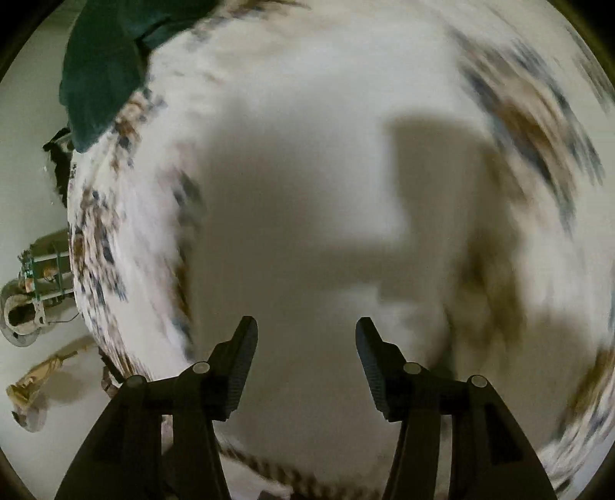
How far apart, point to point, are the surface at [205, 264] and the surface at [354, 450]? Answer in cm. A rough figure will do. Answer: 19 cm.
How far apart, point to point, are the surface at [431, 235] and the surface at [245, 194]? Answer in cm. A rough figure will do. Answer: 12 cm.
How far apart, point to point, are the surface at [336, 330] and the surface at [384, 92]? Answer in cm. A rough figure will do. Answer: 15 cm.
Tell which is farther away: the surface at [354, 450] or the surface at [384, 92]. Answer: The surface at [354, 450].
In this picture, how far from the camera is the surface at [394, 377]? Answer in cm. A rough figure will do. Answer: 7 cm.
